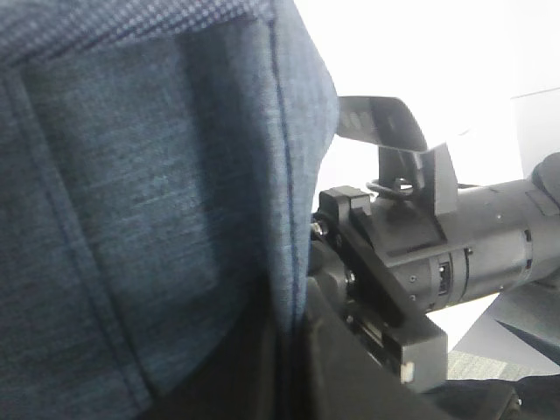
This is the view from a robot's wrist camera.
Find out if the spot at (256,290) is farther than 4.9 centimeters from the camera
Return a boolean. true
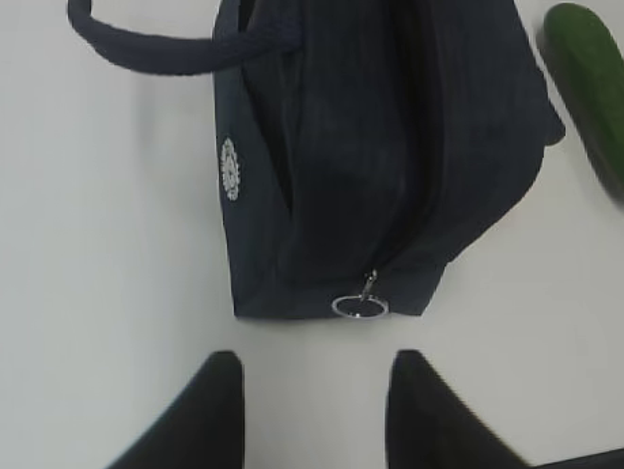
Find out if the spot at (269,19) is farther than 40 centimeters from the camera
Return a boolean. false
